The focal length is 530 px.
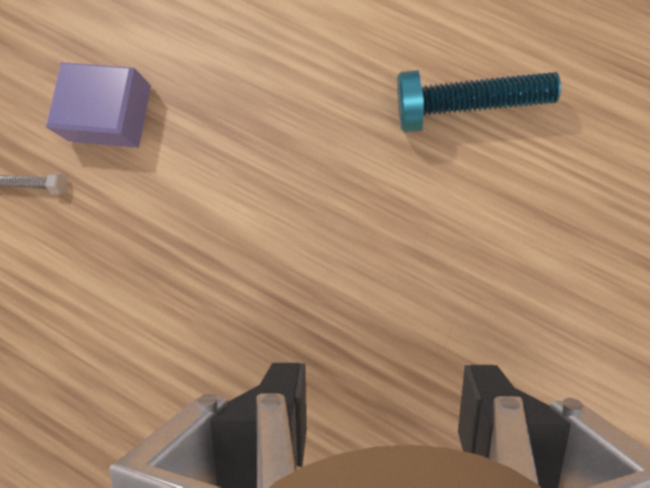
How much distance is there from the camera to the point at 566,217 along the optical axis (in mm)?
196

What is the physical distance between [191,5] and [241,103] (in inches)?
2.05

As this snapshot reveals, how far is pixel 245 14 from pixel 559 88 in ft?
0.436

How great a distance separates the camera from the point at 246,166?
216 mm

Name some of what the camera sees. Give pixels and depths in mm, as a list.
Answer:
- bolt (49, 183): 217 mm
- block (99, 105): 209 mm

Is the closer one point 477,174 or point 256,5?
point 477,174

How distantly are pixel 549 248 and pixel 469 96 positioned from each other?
6.5cm

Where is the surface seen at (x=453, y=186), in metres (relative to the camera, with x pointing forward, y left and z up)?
(0.204, -0.050, 0.022)

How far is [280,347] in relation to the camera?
20.1 centimetres

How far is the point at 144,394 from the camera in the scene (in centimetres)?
20.4

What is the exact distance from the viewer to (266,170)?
215 millimetres

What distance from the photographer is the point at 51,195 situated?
22.4cm

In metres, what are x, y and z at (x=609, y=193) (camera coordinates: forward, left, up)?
(0.196, -0.109, 0.019)

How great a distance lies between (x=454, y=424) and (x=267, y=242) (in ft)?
0.320

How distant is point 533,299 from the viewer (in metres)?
0.192

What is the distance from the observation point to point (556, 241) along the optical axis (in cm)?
19.5

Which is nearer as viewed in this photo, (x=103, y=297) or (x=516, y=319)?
(x=516, y=319)
